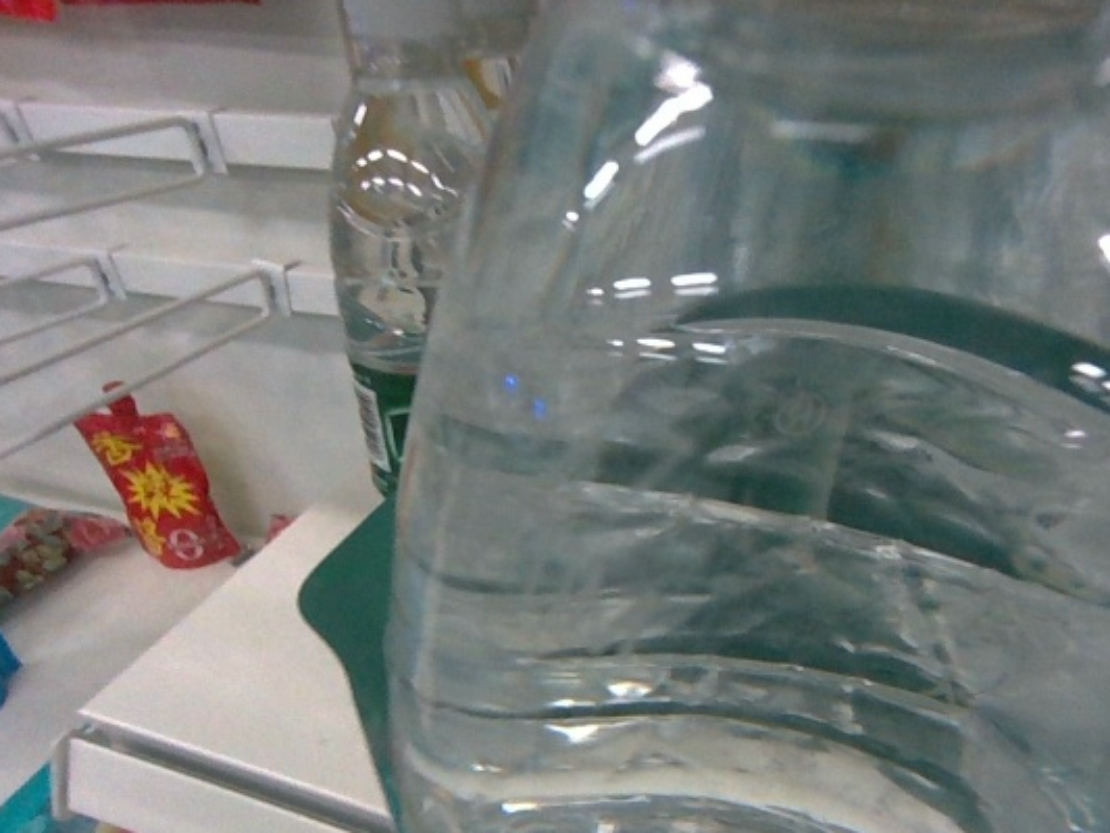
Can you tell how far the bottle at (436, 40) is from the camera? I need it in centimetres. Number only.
23.0
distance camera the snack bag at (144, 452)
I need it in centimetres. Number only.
67.7
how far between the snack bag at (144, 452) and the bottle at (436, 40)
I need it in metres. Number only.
0.584
